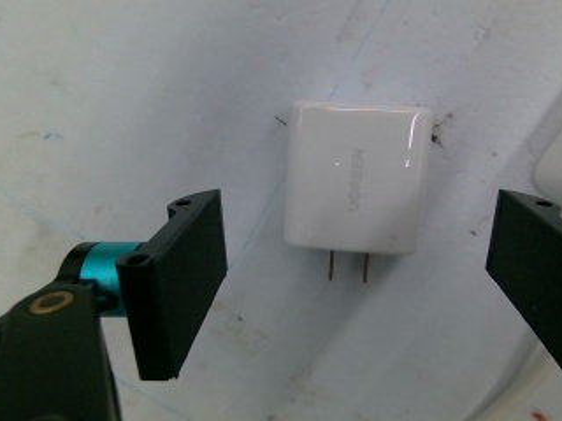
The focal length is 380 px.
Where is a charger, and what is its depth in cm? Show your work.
Position in the image: (357, 144)
Edges: (353, 251), (361, 105)
Apparent size = √((361 - 353)² + (251 - 105)²) = 146 px
True size ≈ 4.7 cm
Distance from the camera = focal length · true size / apparent size = 380 · 4.7 / 146 = 12.2 cm
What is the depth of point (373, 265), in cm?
15.6
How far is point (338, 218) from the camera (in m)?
0.13
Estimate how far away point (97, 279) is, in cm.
7.7
